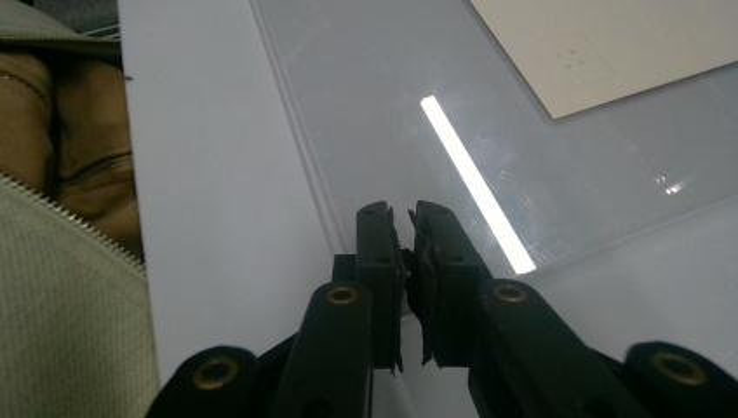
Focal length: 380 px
### Find the depth of the spot at (x=21, y=293). Give it in cm.
12.0 cm.

### Work out which of the spot at (x=281, y=51) and the spot at (x=286, y=267) is closer to the camera.
The spot at (x=286, y=267).

### Camera distance of the spot at (x=279, y=18), in cm?
16.9 cm.

### Which is at a greater distance from the camera, the spot at (x=40, y=169) or the spot at (x=96, y=208)?
The spot at (x=96, y=208).

### At what distance from the camera does the spot at (x=65, y=279) appear, in cm?
13.0 cm.

